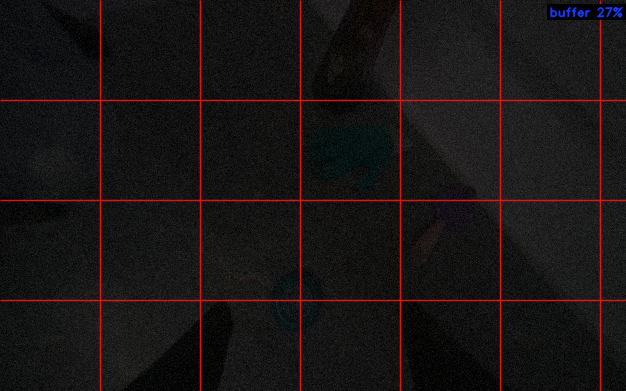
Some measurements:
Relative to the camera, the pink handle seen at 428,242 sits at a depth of 34.9 cm.
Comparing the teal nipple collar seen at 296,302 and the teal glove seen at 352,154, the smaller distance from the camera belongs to the teal nipple collar.
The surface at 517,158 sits 38.2 cm from the camera.
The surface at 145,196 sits 30.0 cm from the camera.
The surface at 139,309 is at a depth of 25.6 cm.
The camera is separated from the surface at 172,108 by 35.5 cm.
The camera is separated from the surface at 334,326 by 30.3 cm.
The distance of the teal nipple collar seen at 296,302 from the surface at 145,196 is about 24.3 cm.
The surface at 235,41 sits 44.0 cm from the camera.
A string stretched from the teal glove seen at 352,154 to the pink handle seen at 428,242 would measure 18.3 cm.
